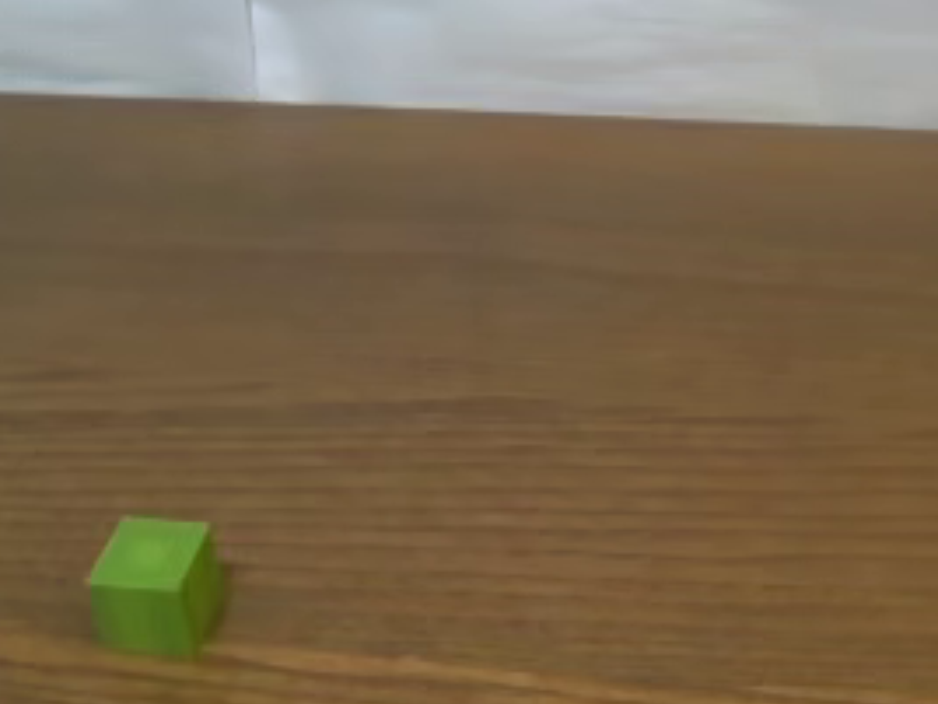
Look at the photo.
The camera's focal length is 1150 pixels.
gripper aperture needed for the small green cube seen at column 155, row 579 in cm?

about 3.5 cm

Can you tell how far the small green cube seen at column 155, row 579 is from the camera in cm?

about 30.7 cm

